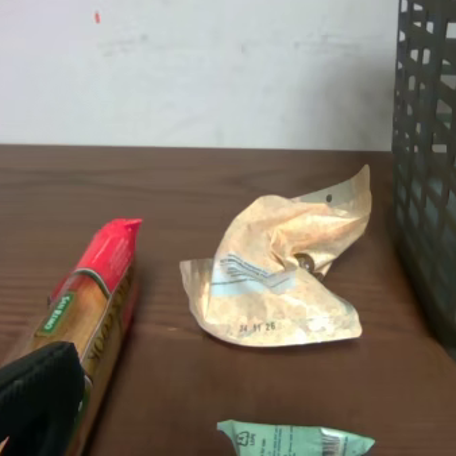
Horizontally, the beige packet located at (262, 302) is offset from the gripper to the left.
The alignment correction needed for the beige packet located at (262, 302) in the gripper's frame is 16mm left and 115mm down.
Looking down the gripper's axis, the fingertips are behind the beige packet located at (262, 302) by 173mm.
